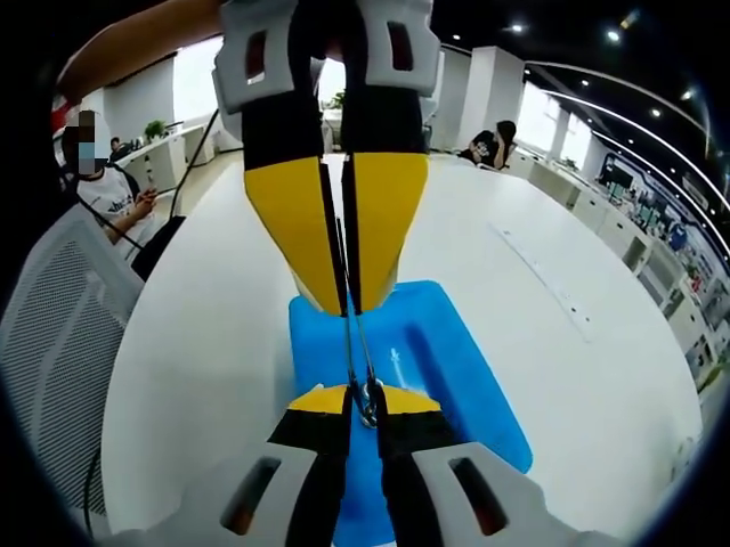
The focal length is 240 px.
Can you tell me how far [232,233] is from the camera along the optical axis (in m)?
0.317

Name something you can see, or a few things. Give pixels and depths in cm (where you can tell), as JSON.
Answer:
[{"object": "thin metal tweezers", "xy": [346, 255]}, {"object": "container", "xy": [456, 376], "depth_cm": 16.7}]

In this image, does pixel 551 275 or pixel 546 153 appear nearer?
pixel 551 275

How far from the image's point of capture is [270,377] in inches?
6.80

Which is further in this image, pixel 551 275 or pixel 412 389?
pixel 551 275

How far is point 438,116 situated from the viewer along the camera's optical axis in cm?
352.8

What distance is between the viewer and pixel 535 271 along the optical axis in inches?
12.65

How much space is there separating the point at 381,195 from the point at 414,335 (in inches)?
6.84

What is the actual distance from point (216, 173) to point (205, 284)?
3464 mm

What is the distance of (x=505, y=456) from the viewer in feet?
0.343

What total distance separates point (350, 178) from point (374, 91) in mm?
28

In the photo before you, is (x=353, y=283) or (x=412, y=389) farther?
(x=412, y=389)

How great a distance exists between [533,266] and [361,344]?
31.6 cm

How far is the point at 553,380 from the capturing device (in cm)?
18.3

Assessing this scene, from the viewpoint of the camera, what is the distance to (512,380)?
186 mm

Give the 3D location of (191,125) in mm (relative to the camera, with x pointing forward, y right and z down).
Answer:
(2811, -3199, -2785)

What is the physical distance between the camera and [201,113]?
8.997 ft

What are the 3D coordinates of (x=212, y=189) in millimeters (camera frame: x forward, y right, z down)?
(446, -357, -207)
